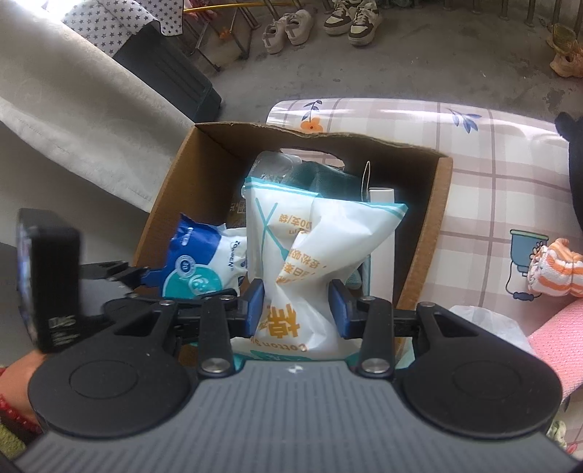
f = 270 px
What's the depth of pixel x=300, y=249 in this frame?
A. 4.7 inches B. 3.2 inches
Answer: A
Quick one: depth of pixel x=201, y=191?
A. 6.3 inches B. 13.4 inches C. 19.6 inches D. 9.2 inches
Answer: B
Estimate the distance from the camera to pixel x=267, y=273.
A. 3.5 inches B. 5.2 inches
Answer: B
Is pixel x=267, y=73 at less than 82 inches from the camera?
A. Yes B. No
Answer: A
Please compute the straight-line distance between pixel x=246, y=99 and pixel x=267, y=273.
A. 45.5 inches B. 27.9 inches
Answer: A
